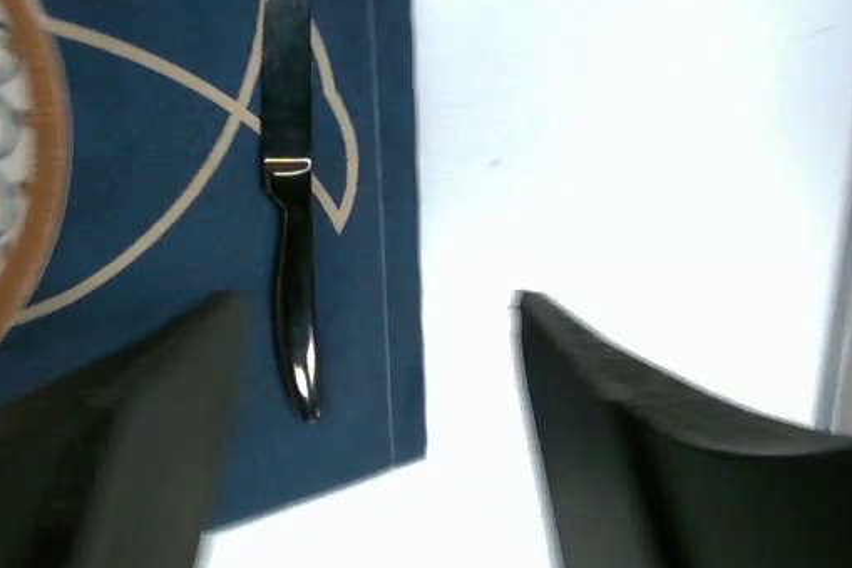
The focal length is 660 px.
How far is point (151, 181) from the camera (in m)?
0.24
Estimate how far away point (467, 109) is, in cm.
29.1
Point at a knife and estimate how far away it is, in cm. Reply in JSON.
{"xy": [287, 17], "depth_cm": 24.4}
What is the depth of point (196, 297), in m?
0.25
